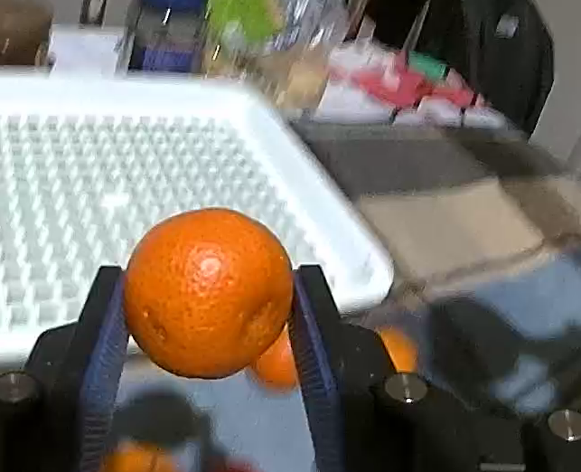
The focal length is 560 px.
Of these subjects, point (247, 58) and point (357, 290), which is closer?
point (357, 290)

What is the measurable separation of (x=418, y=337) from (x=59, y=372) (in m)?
0.337

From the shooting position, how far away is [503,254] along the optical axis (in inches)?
19.97

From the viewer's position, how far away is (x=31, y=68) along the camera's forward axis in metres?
0.430

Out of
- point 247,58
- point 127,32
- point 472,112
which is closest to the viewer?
point 127,32

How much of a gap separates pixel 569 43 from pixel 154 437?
2.040 meters

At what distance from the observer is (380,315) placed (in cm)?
39.5

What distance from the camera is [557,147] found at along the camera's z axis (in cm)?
190.8

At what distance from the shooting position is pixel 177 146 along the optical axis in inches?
17.28

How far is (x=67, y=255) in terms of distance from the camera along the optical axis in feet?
1.040

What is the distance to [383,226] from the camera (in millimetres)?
476

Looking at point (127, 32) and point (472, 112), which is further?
point (472, 112)

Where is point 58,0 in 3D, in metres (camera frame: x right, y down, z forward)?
(-0.710, -0.715, 1.490)

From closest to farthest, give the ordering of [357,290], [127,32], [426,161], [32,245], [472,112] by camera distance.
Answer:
[32,245] → [357,290] → [127,32] → [426,161] → [472,112]

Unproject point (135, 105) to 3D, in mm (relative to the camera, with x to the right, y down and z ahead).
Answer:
(-131, -110, 449)

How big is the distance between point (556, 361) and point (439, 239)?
15.4 centimetres

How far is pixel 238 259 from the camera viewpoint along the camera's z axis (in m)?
0.109

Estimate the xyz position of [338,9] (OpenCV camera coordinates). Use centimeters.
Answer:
(5.6, -23.8, 55.7)

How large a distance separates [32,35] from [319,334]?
1.391ft

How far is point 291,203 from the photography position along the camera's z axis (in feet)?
1.433

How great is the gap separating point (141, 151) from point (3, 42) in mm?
157

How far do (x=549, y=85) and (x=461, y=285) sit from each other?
2.532 ft

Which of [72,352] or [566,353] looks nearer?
[72,352]
